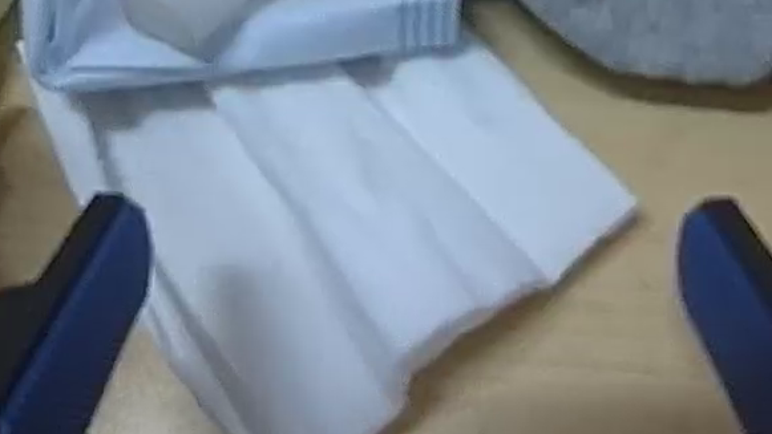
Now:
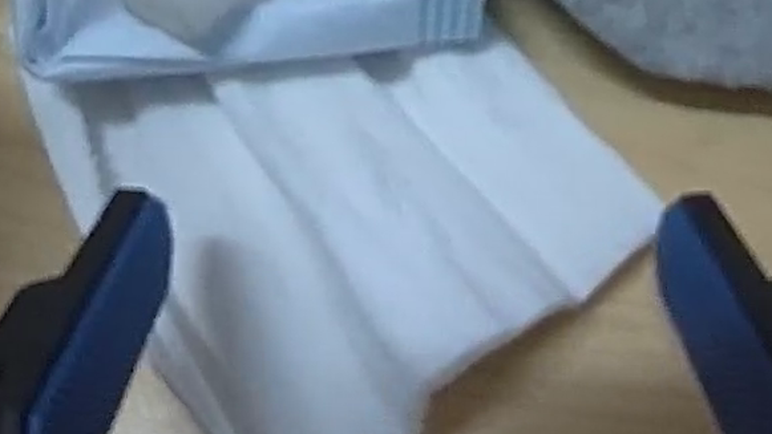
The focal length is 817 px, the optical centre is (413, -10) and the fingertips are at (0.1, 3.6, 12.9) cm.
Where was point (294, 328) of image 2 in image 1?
[292, 317]
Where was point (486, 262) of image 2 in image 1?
[467, 249]
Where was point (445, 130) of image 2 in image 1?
[426, 129]
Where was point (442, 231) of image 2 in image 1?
[426, 222]
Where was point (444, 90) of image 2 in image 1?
[424, 92]
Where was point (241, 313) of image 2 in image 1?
[244, 307]
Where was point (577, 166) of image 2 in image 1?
[549, 159]
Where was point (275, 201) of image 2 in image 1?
[272, 198]
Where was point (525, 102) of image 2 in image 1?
[500, 101]
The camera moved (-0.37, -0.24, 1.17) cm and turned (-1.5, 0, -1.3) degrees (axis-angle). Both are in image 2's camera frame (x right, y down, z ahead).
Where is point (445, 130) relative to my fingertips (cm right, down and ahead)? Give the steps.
Same point in image 1: (426, 129)
Lens distortion: small
Without the rotation = (426, 129) rotated by (1.5, 0, 1.3) degrees = (423, 107)
Shift in y = 107 − 130 = -23 px
Pixels from centre = 107 − (-10) = 117 px
Depth = (focal length × move down − pixels from centre × move ahead) / shift = (817 × (-0.24) − 117 × 1.17) / (-23) = (-196.08 − 136.89) / (-23) = -332.97 / (-23) = 14.5 cm
Right of the camera = (x − centre x) × depth / focal length = (445 − 413) × 14.5 / 817 = 0.6 cm
Down from the camera = (y − centre y) × depth / focal length = (130 − (-10)) × 14.5 / 817 = 2.5 cm
Offset = (right, down, depth) − fingertips = (0.6, 2.5, 14.5) − (0.1, 3.6, 12.9) = (0.5, -1.1, 1.6) cm
Is that point where the fingertips would close? no
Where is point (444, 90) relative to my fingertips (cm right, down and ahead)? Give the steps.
Same point in image 1: (424, 92)
Lens distortion: small
Without the rotation = (424, 92) rotated by (1.5, 0, 1.3) degrees = (422, 71)
Shift in x = 422 − 444 = -22 px
Pixels from centre = 422 − 413 = 9 px
Depth = (focal length × move right − pixels from centre × move ahead) / shift = (817 × (-0.37) − 9 × 1.17) / (-22) = (-302.29 − 10.53) / (-22) = -312.82 / (-22) = 14.2 cm
Right of the camera = (x − centre x) × depth / focal length = (444 − 413) × 14.2 / 817 = 0.5 cm
Down from the camera = (y − centre y) × depth / focal length = (90 − (-10)) × 14.2 / 817 = 1.7 cm
Offset = (right, down, depth) − fingertips = (0.5, 1.7, 14.2) − (0.1, 3.6, 12.9) = (0.4, -1.9, 1.3) cm
Is that point where the fingertips would close? no
